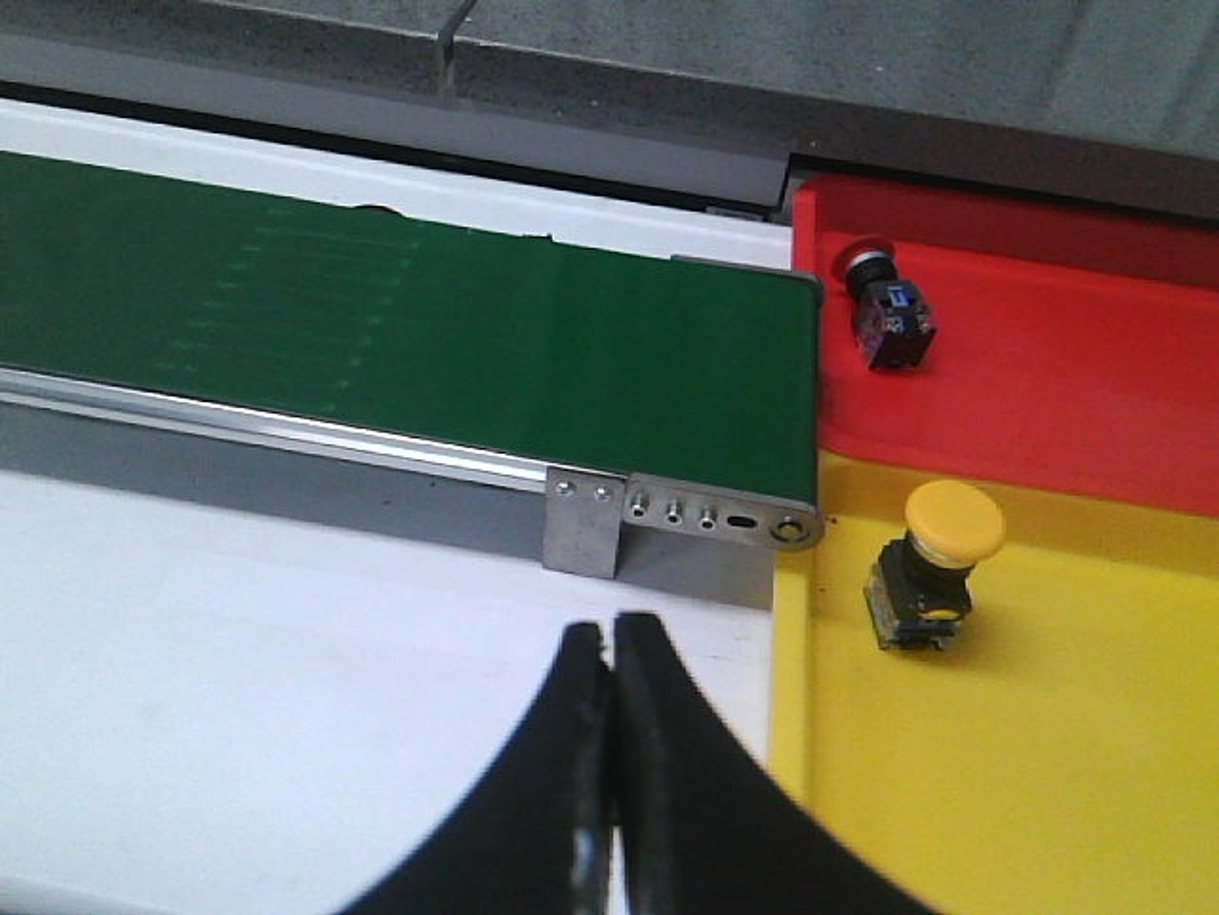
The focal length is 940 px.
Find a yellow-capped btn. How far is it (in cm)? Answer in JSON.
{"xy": [917, 591], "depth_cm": 38.2}
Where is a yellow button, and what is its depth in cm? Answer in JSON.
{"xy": [955, 519], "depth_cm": 36.1}
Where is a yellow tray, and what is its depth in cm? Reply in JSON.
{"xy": [1025, 767], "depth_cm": 37.5}
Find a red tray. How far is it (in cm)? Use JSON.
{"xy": [1069, 372], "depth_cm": 54.0}
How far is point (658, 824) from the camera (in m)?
0.072
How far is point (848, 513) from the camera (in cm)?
45.8
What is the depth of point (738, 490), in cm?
37.6
